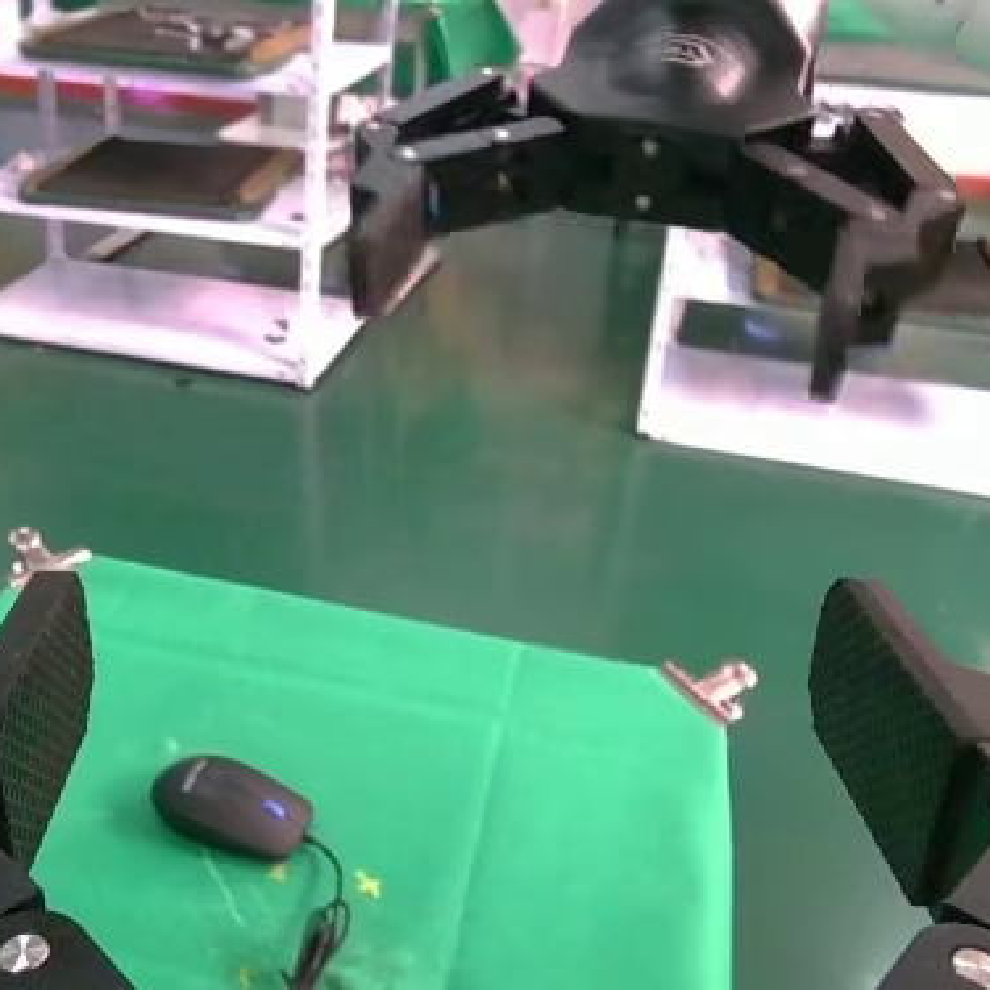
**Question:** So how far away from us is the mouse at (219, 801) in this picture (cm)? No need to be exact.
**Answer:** 70 centimeters

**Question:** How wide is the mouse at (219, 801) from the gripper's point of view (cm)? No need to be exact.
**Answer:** 5 centimeters

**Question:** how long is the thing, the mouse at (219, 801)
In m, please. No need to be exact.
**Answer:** 0.10 meters

